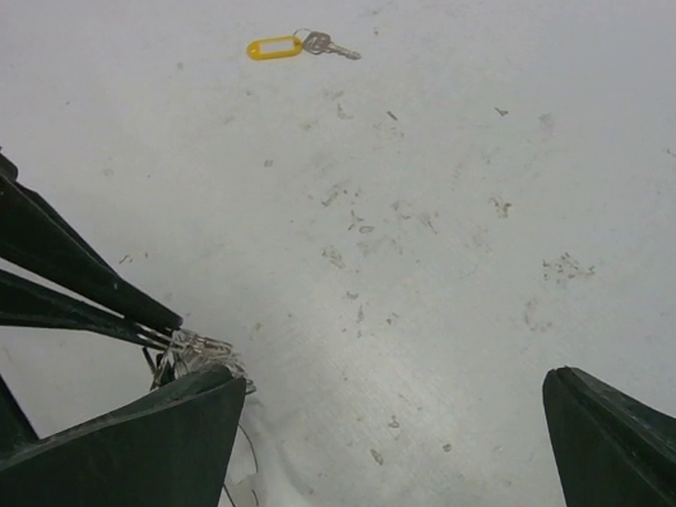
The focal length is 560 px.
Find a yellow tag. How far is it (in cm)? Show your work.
Pixel: (268, 47)
Edges: (246, 51), (301, 45)
Span in the image = sqrt((301 - 246)^2 + (51 - 45)^2) = 55 px
Actual span: about 4.9 cm
Depth = focal length * actual span / span in the image = 560 * 4.9 / 55 = 49.9 cm
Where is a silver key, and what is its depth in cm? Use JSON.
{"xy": [316, 44], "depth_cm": 49.4}
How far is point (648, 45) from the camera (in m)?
0.497
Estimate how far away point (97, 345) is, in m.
0.379
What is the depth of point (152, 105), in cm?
46.4
